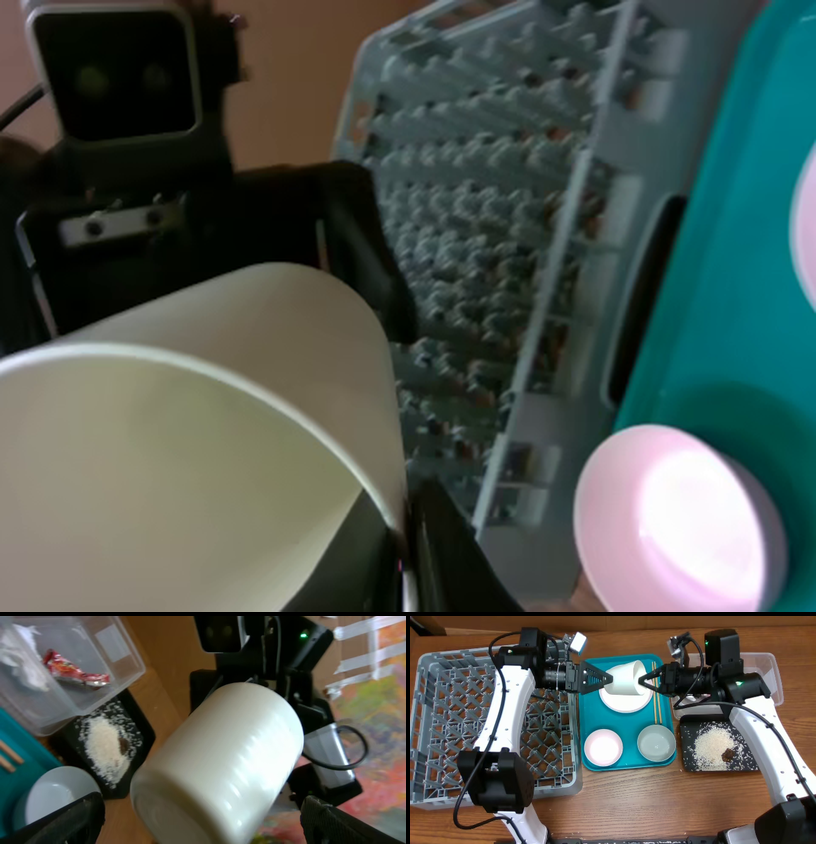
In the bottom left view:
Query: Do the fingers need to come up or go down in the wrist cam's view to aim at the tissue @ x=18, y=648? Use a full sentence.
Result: As shown by the wrist cam, the gripper reaches the tissue @ x=18, y=648 in aim by moving up.
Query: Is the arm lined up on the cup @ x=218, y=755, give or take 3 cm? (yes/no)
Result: Yes
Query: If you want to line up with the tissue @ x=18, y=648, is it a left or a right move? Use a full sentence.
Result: Aligning the TCP with the tissue @ x=18, y=648 requires a shift to the left.
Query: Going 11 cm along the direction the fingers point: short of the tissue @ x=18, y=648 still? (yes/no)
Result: Yes
